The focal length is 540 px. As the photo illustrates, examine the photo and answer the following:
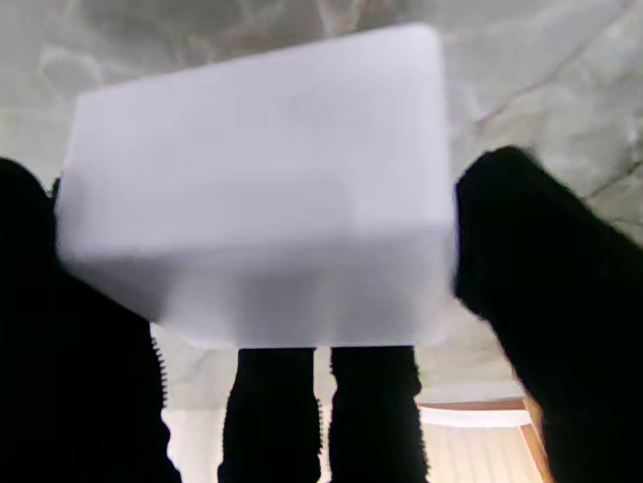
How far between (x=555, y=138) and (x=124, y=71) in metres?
0.103

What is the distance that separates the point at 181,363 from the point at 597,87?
0.273 meters

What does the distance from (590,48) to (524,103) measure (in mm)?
17

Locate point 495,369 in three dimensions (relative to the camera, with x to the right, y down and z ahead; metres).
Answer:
(0.112, 0.085, 0.364)

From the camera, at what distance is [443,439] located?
0.461 meters

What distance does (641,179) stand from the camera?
160mm

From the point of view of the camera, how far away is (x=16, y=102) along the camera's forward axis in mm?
112

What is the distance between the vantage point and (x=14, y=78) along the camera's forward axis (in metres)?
0.106

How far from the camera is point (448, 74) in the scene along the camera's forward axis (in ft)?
0.384

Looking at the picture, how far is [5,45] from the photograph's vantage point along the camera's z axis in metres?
0.098

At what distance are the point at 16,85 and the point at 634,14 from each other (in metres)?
0.122

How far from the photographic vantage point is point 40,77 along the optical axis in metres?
0.106

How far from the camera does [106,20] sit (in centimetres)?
9.6

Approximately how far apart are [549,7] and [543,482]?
42.3 cm

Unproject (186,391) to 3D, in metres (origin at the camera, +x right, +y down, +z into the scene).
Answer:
(-0.106, 0.117, 0.402)

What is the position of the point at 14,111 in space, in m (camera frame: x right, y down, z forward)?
(-0.070, -0.030, 0.115)

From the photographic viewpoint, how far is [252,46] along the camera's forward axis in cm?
10.5
